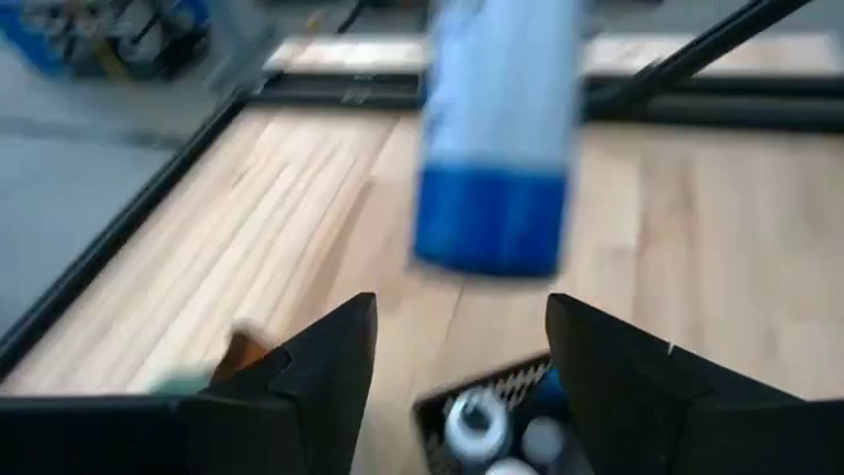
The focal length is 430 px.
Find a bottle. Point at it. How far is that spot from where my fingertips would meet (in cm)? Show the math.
Where the fingertips would meet: at (465, 316), depth ≈ 11.0 cm
Bottle: at (503, 145), depth ≈ 7.8 cm
Forward = object depth - fingertip depth = 7.8 - 11.0 = -3.2 cm
Right of the fingertips ≈ 0.4 cm
Down from the fingertips ≈ -3.6 cm
Total distance = √(forward² + right² + down²) = √((-3.2)² + 0.4² + (-3.6)²) = 4.8 cm
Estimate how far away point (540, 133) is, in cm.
7.8
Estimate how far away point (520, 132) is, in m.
0.077
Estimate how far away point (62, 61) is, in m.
2.767
